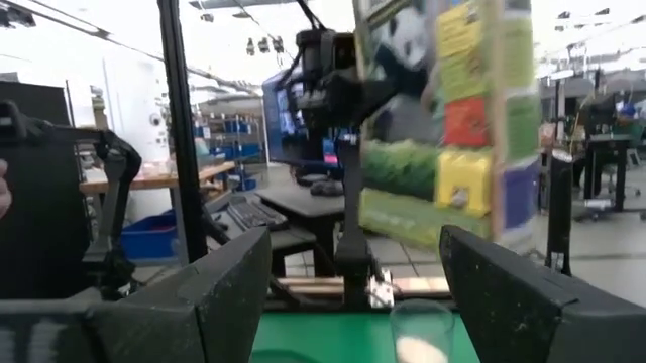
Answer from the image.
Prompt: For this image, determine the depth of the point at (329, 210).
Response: 122.2 cm

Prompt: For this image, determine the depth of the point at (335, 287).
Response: 84.4 cm

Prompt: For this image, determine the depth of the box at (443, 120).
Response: 26.1 cm

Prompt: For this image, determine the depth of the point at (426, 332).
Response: 43.5 cm

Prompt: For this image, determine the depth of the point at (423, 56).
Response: 27.2 cm

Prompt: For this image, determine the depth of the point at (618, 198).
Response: 409.4 cm

